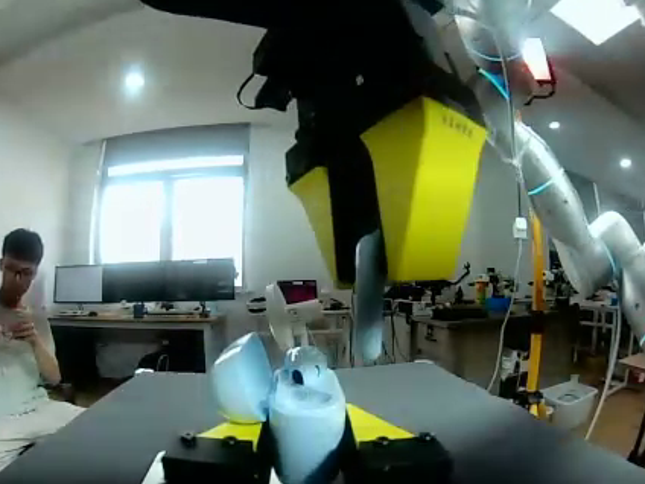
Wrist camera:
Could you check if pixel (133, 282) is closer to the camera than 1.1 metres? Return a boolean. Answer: false
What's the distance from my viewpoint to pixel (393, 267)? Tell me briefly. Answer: Roughly 0.07 metres from the viewpoint.
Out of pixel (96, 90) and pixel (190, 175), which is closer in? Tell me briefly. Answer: Closer: pixel (96, 90)
